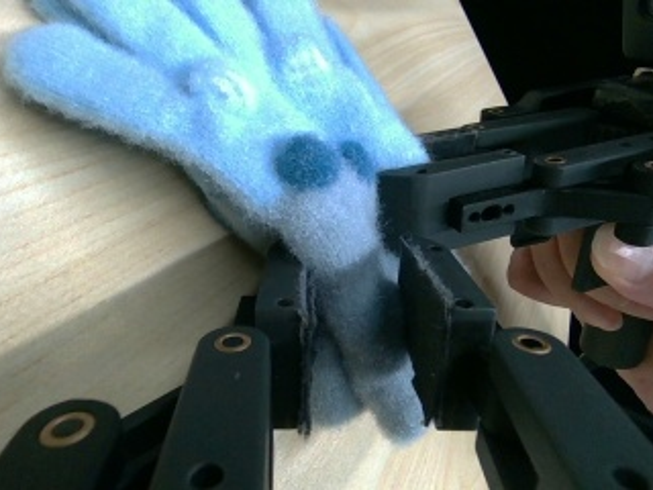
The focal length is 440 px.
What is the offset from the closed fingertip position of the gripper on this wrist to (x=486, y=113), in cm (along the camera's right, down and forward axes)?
(5.2, -5.6, 5.0)

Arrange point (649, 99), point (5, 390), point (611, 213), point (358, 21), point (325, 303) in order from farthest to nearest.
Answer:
point (358, 21) → point (649, 99) → point (611, 213) → point (325, 303) → point (5, 390)

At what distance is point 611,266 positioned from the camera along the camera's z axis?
137mm

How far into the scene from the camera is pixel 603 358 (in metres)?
0.201

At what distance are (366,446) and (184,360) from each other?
0.061 m

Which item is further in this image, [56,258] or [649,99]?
[649,99]

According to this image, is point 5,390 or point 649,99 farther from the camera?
point 649,99

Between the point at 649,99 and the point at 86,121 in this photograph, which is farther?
the point at 649,99

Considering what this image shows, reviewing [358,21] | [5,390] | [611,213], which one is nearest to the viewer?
[5,390]

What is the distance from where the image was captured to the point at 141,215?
0.302ft

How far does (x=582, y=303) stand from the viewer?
18.8 cm

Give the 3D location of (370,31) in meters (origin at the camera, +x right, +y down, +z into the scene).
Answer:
(0.020, -0.101, 0.209)

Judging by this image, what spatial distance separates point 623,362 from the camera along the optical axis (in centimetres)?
19.6

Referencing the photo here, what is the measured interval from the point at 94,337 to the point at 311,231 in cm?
4.4

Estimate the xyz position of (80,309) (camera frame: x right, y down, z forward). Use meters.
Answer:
(-0.044, 0.011, 0.078)

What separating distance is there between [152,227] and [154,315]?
1.9 centimetres

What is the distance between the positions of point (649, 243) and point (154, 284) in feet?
0.432

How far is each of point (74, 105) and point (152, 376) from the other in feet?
0.165

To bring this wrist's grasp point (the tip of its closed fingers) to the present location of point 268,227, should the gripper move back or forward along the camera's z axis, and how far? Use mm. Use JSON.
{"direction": "back", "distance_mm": 27}

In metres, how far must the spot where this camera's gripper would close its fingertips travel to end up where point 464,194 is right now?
0.037

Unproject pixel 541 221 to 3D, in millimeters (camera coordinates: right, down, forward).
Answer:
(62, -7, 128)

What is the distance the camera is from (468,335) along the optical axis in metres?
0.069

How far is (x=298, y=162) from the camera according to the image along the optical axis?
0.279 feet

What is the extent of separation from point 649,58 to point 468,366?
148mm

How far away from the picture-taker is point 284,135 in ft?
0.284

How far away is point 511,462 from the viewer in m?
0.061

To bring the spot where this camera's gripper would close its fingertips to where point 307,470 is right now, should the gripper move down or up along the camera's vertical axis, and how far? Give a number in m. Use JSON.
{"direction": "down", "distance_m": 0.045}
